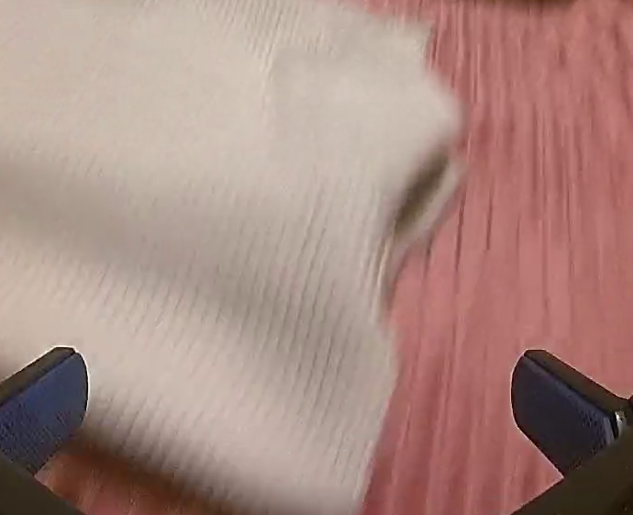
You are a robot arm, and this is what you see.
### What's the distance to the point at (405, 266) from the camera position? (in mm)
approx. 263 mm

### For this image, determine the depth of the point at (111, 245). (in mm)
approx. 204 mm

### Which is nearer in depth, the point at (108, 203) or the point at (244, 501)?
the point at (244, 501)

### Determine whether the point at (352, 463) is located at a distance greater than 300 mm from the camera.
no

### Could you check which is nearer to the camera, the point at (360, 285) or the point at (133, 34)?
the point at (360, 285)

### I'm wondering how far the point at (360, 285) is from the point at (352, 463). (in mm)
approx. 52 mm

